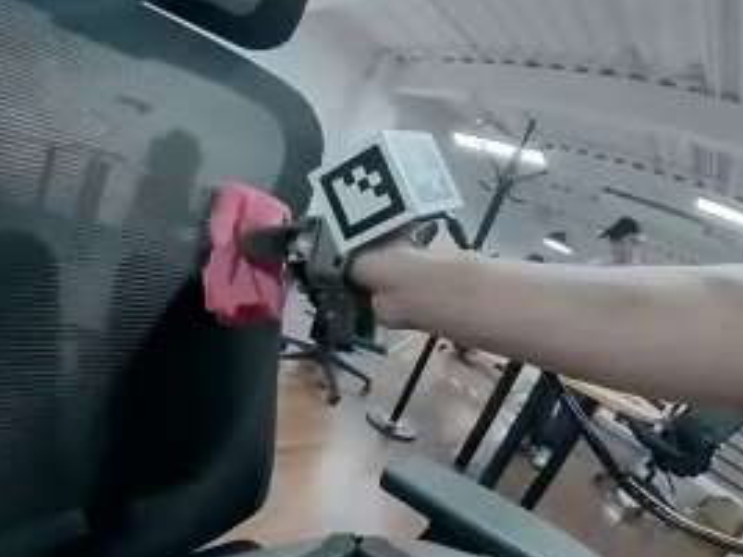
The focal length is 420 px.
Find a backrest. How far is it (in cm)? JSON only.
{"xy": [15, 408], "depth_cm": 23.8}
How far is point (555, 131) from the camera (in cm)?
390.9
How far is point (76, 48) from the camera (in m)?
0.241
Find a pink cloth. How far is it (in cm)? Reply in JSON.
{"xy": [242, 295], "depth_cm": 36.6}
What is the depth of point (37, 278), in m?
0.246
